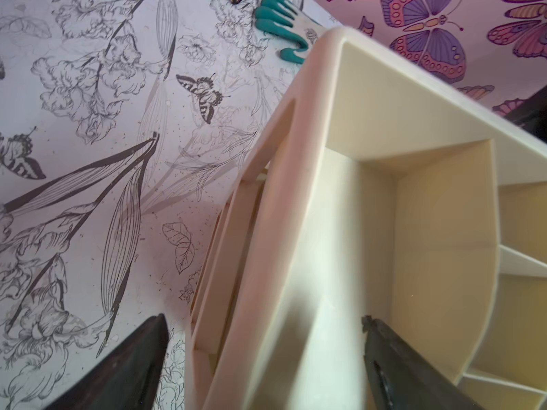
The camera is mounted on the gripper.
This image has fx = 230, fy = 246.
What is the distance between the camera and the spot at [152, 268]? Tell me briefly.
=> Its depth is about 29.7 centimetres.
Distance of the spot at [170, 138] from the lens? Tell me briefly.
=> The camera is 34.1 centimetres from the spot at [170, 138].
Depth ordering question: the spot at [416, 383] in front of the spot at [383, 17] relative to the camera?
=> yes
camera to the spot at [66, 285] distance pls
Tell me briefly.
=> 26.2 centimetres from the camera.
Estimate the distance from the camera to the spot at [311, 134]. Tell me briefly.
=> The spot at [311, 134] sits about 7.2 centimetres away.
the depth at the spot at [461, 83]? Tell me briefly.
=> It's about 59.9 centimetres away.
